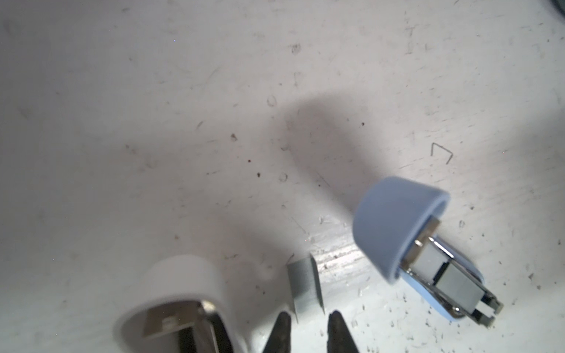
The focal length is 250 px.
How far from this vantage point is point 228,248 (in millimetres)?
105

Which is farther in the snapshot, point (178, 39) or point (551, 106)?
point (551, 106)

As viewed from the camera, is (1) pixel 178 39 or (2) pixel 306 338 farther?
(2) pixel 306 338

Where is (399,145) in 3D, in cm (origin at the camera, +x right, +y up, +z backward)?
(5.3, 1.3, -10.7)

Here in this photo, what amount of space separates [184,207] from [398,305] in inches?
4.30

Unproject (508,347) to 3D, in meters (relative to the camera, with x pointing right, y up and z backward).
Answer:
(0.132, -0.093, -0.130)

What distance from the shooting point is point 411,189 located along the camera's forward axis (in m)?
0.060

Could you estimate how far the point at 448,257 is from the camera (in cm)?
10.1

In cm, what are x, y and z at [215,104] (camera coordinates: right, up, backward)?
(-2.5, 2.5, -9.7)

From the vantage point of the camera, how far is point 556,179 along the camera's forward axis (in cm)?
11.9

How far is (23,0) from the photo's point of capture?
0.088 meters

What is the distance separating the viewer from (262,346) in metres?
0.112

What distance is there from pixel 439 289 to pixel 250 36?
0.413 feet

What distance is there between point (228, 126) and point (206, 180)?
0.85 inches

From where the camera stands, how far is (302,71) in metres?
0.099

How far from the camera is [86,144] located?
0.095m

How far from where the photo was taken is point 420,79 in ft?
0.342

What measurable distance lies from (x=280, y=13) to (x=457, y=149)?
0.315ft

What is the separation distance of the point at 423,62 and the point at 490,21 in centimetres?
3.9

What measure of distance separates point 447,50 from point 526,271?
12.2cm
